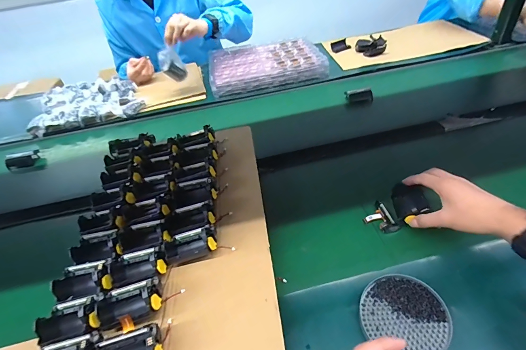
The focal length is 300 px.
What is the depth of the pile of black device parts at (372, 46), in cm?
112.2
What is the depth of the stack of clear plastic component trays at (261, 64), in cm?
105.7
